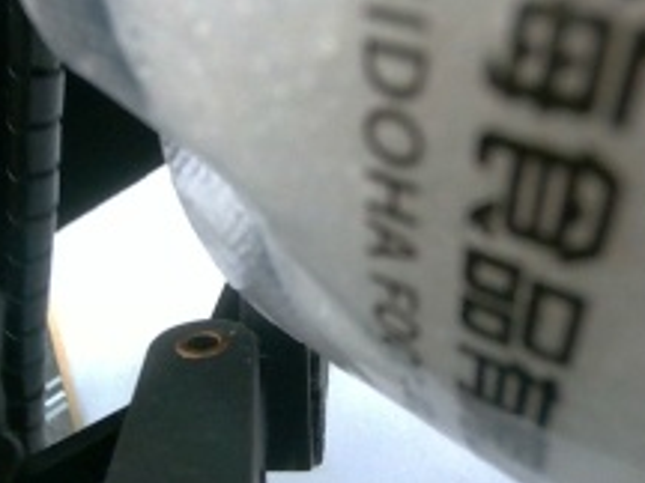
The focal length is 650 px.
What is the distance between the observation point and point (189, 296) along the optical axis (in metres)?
0.299

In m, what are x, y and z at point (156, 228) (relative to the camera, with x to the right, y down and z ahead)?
(-0.084, -0.007, 0.337)

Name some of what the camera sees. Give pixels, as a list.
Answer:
- printed pouch [631, 150]

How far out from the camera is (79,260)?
34.6 cm

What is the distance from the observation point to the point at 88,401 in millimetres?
285

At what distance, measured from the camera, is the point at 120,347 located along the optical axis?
29.8 centimetres

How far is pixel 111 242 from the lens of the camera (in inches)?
13.55

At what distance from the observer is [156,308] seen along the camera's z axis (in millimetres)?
303

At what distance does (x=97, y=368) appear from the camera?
0.296 metres

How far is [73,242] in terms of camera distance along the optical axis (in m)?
0.357
